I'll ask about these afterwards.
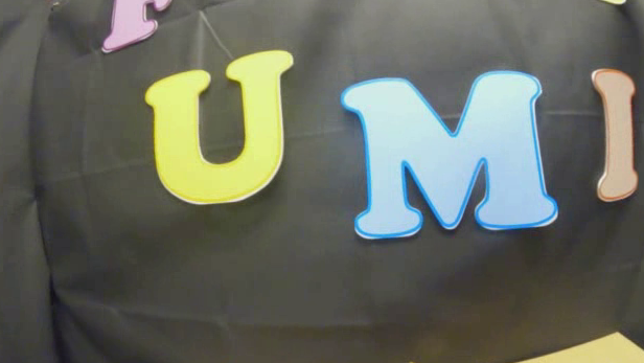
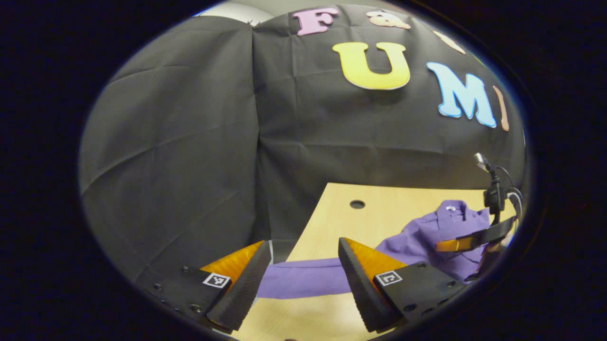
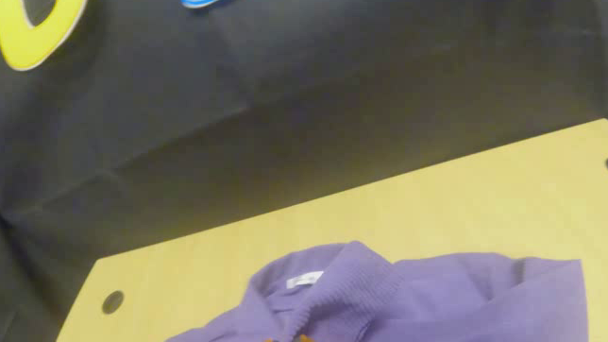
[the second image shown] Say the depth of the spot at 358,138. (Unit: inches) 25.7 inches
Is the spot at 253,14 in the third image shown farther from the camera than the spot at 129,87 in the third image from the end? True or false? false
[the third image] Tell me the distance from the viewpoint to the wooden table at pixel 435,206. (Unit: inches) 15.3 inches
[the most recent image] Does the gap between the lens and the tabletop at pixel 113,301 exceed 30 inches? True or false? false
